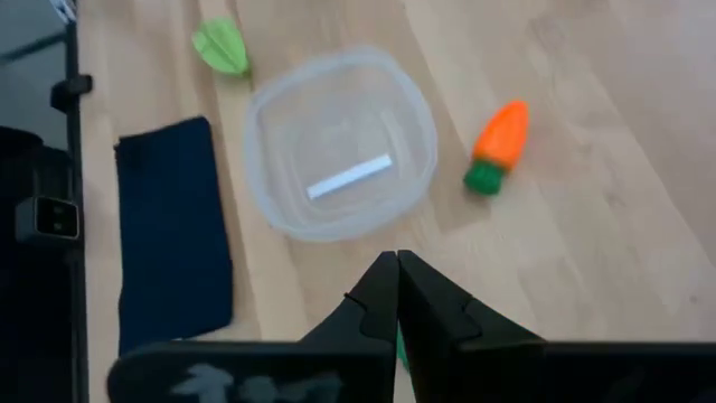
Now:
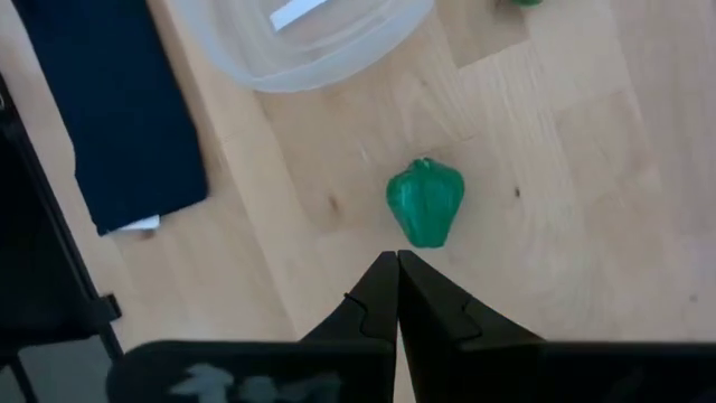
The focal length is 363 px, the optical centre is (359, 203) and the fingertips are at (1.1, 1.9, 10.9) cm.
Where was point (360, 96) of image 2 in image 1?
[369, 249]
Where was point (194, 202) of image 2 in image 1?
[216, 327]
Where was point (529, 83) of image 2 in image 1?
[495, 247]
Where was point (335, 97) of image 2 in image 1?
[349, 250]
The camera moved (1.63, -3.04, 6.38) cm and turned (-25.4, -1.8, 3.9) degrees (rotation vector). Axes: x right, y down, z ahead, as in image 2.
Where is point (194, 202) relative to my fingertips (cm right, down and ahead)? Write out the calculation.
In image 1: (216, 327)
Lens distortion: small
With the camera's turn undone = (216, 327) rotated by (25.4, 1.8, -3.9) degrees = (239, 169)
Disparity in x = 239 - 194 = 45 px
Pixels from centre = 239 - 359 = -120 px
Depth = (focal length × move right - pixels from centre × move ahead) / disparity = (363 × 1.63 - (-120) × 6.38) / 45 = (591.69 - (-765.6)) / 45 = 1357.29 / 45 = 30.2 cm
Right of the camera ≈ -13.9 cm
Down from the camera ≈ -0.1 cm
Offset = (right, down, depth) - fingertips = (-13.9, -0.1, 30.2) - (1.1, 1.9, 10.9) = (-15.0, -2.0, 19.3) cm
Between the fingers? no
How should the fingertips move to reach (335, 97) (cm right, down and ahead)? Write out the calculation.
In image 1: (349, 250)
Lens distortion: small
With the camera's turn undone = (349, 250) rotated by (25.4, 1.8, -3.9) degrees = (358, 85)
Disparity in x = 358 - 335 = 23 px
Pixels from centre = 358 - 359 = -1 px
Depth = (focal length × move right - pixels from centre × move ahead) / disparity = (363 × 1.63 - (-1) × 6.38) / 23 = (591.69 - (-6.38)) / 23 = 598.07 / 23 = 26.0 cm
Right of the camera = (x - centre x) × depth / focal length = (335 - 359) × 26.0 / 363 = -1.7 cm
Down from the camera = (y - centre y) × depth / focal length = (97 - 203) × 26.0 / 363 = -7.6 cm
Offset = (right, down, depth) - fingertips = (-1.7, -7.6, 26.0) - (1.1, 1.9, 10.9) = (-2.8, -9.5, 15.1) cm
Between the fingers? no
